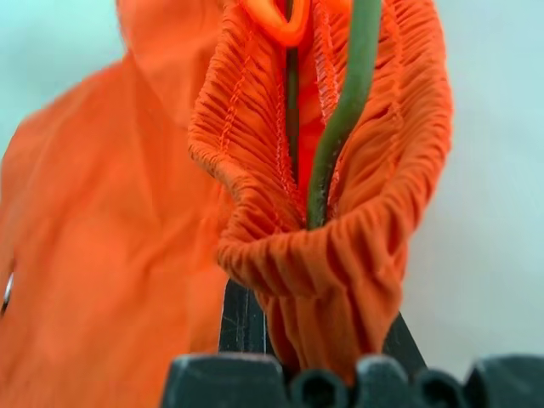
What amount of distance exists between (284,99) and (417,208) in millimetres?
59

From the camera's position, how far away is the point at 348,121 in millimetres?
73

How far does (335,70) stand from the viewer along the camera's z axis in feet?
0.34

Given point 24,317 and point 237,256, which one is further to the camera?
point 24,317

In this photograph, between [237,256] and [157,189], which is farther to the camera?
[157,189]

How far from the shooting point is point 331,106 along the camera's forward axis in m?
0.10

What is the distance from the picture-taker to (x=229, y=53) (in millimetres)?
102

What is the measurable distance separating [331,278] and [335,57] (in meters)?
0.07

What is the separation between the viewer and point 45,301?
19.2cm

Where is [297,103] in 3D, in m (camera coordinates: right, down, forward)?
(0.009, -0.032, 0.107)

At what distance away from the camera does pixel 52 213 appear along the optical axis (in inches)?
8.10

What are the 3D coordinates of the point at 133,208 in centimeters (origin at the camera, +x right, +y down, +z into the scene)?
(-7.7, 0.3, 19.1)

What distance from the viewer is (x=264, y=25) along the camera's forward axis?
10.4 centimetres

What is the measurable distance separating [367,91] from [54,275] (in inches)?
8.00

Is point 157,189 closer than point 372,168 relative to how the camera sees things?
No

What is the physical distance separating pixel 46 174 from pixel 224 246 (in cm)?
20.0

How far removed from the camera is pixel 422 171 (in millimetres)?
66

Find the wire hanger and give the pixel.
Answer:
(339, 118)
